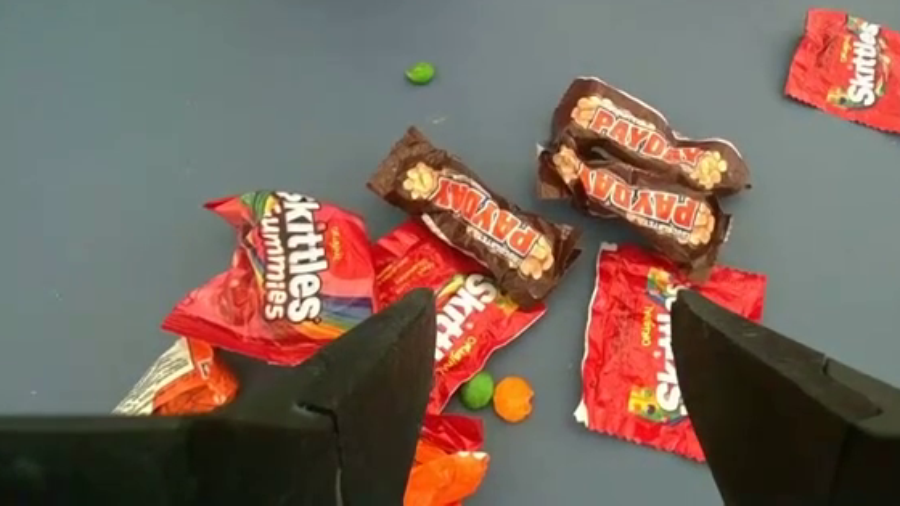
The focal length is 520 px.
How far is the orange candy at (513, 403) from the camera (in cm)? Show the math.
Real span ≈ 1.6 cm
Endpoints: (513, 376), (513, 421)
Span in the image = 421 - 376 = 45 px
Depth = focal length * real span / span in the image = 520 * 1.6 / 45 = 18.5 cm
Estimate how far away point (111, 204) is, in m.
0.237
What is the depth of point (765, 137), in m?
0.281
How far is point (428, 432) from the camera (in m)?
0.177
